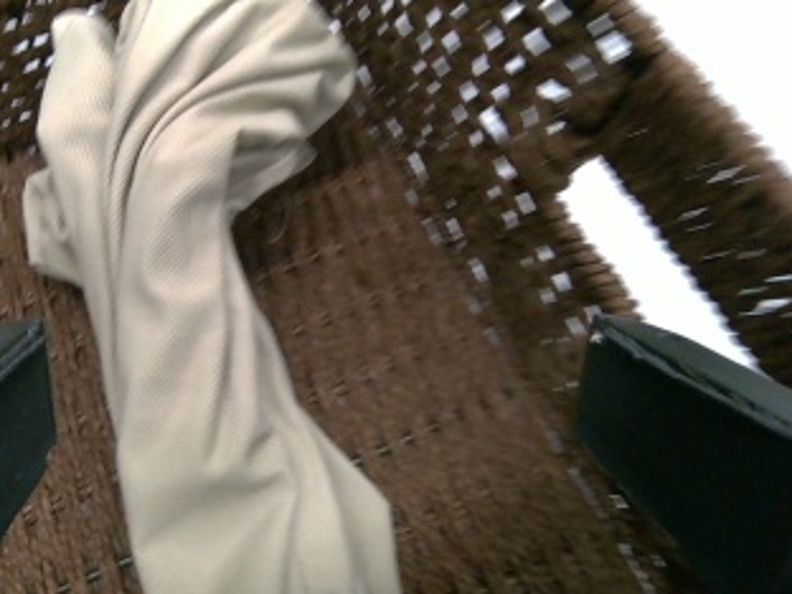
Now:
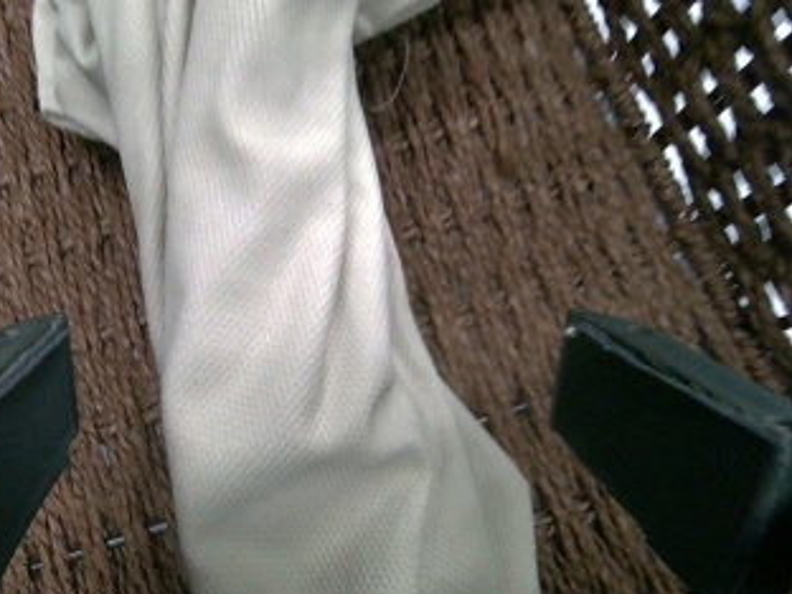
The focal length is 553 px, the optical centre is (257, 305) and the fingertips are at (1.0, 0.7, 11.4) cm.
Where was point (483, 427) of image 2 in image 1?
[354, 464]
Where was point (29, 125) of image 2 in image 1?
[21, 269]
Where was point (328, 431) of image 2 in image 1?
[220, 465]
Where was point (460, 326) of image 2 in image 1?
[337, 393]
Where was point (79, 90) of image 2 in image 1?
[57, 252]
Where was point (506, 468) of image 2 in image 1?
[368, 492]
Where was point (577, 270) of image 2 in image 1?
[416, 347]
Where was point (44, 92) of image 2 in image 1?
[32, 250]
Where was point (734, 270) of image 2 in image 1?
[519, 338]
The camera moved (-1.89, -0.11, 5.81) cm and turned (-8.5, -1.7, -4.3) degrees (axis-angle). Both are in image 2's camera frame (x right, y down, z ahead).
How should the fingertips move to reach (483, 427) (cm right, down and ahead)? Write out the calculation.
Match in image 1: (354, 464)
Lens distortion: small
Without the rotation = (354, 464) rotated by (8.5, 1.7, 4.3) degrees = (359, 386)
Shift in x = 359 − 483 = -124 px
Pixels from centre = 359 − 257 = 102 px
Depth = (focal length × move right − pixels from centre × move ahead) / shift = (553 × (-1.89) − 102 × 5.81) / (-124) = (-1045.17 − 592.62) / (-124) = -1637.79 / (-124) = 13.2 cm
Right of the camera = (x − centre x) × depth / focal length = (483 − 257) × 13.2 / 553 = 5.4 cm
Down from the camera = (y − centre y) × depth / focal length = (427 − 305) × 13.2 / 553 = 2.9 cm
From the fingertips = (right, down, depth) − fingertips = (5.4, 2.9, 13.2) − (1.0, 0.7, 11.4) = (4.4, 2.2, 1.8) cm
Is that point where the fingertips would close? no
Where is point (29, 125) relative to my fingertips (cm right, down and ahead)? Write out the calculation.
Match in image 1: (21, 269)
Lens distortion: small
Without the rotation = (21, 269) rotated by (8.5, 1.7, 4.3) degrees = (41, 169)
Shift in y = 169 − 125 = 44 px
Pixels from centre = 169 − 305 = -136 px
Depth = (focal length × move down − pixels from centre × move ahead) / shift = (553 × (-0.11) − (-136) × 5.81) / 44 = (-60.83 − (-790.16)) / 44 = 729.33 / 44 = 16.6 cm
Right of the camera = (x − centre x) × depth / focal length = (29 − 257) × 16.6 / 553 = -6.8 cm
Down from the camera = (y − centre y) × depth / focal length = (125 − 305) × 16.6 / 553 = -5.4 cm
From the fingertips = (right, down, depth) − fingertips = (-6.8, -5.4, 16.6) − (1.0, 0.7, 11.4) = (-7.8, -6.1, 5.2) cm
Is that point where the fingertips would close? no
